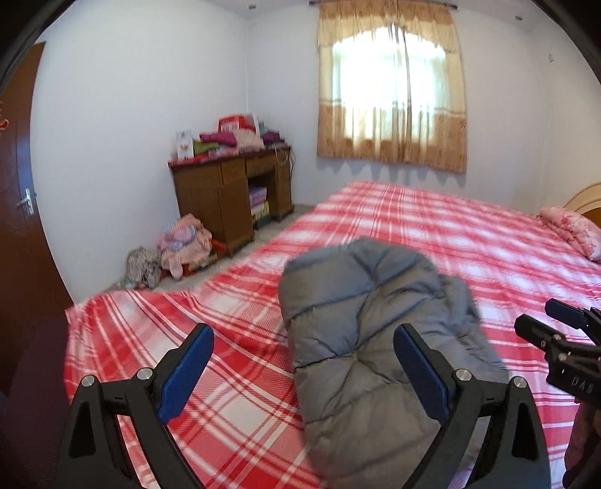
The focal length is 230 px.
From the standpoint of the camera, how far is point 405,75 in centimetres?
151.4

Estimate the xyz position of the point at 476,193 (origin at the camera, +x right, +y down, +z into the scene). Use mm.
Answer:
(1777, -634, 1782)

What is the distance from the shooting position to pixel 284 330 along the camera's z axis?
13.64 inches

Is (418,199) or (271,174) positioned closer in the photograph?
(418,199)

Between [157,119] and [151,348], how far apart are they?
6.448ft

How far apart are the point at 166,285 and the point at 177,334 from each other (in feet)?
4.532

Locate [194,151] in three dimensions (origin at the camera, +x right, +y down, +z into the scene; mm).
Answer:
(-895, -876, 1634)

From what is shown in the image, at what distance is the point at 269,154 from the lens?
6.775 feet

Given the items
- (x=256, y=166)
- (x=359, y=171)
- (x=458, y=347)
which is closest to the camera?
(x=458, y=347)

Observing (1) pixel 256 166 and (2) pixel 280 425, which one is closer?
(2) pixel 280 425

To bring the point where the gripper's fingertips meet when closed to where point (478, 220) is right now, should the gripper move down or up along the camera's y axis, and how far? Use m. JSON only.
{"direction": "up", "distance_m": 0.199}

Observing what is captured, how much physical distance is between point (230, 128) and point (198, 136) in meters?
0.414

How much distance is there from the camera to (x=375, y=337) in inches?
8.57

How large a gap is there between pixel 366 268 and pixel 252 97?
2.873 meters

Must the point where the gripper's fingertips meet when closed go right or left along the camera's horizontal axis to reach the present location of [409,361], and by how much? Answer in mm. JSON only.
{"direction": "right", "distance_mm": 49}

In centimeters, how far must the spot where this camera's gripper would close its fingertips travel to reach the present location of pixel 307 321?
11.3

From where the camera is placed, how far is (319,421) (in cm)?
16.7

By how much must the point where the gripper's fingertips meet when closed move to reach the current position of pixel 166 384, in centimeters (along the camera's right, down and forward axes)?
(-4.7, 1.0, -6.9)

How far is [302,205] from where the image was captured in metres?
2.712

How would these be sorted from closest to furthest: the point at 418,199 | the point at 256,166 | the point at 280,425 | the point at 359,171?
the point at 280,425 < the point at 418,199 < the point at 256,166 < the point at 359,171

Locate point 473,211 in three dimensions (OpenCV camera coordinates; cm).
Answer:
(89.1, -22.9, 93.0)

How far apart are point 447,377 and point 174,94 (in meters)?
2.354

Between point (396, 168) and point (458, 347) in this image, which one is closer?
point (458, 347)

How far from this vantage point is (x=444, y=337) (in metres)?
0.191

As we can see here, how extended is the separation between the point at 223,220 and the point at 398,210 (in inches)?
50.61

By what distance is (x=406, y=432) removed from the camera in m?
0.127

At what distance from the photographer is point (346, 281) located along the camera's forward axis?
0.274 metres
